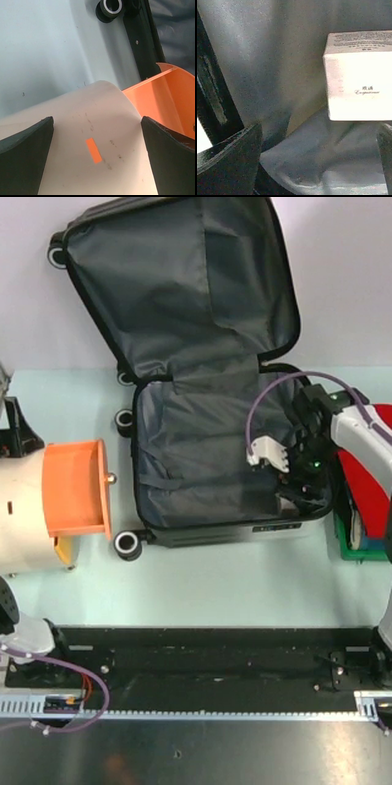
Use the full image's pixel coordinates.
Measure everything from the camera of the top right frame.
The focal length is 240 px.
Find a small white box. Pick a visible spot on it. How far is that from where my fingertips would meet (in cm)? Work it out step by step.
Where the fingertips would meet: pixel (318, 127), depth ≈ 14.9 cm
Small white box: pixel (367, 74), depth ≈ 15.4 cm
Ahead = object depth − fingertip depth = 15.4 − 14.9 = 0.5 cm
Right of the fingertips ≈ 3.1 cm
Down from the fingertips ≈ -3.3 cm
Total distance = √(ahead² + right² + down²) = √(0.5² + 3.1² + (-3.3)²) = 4.6 cm
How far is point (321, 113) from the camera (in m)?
0.20
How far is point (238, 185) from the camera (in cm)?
10.8
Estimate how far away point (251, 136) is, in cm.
12.7
